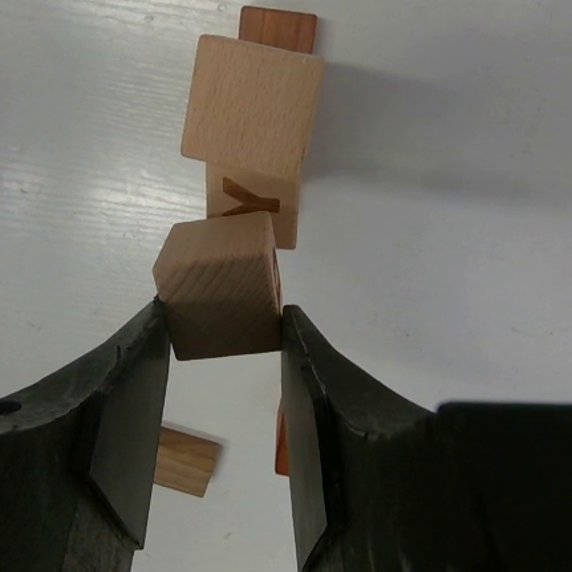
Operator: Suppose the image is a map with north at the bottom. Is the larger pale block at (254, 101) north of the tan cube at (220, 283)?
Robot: no
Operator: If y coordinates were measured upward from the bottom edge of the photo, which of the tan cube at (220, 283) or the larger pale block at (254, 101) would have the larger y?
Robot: the larger pale block
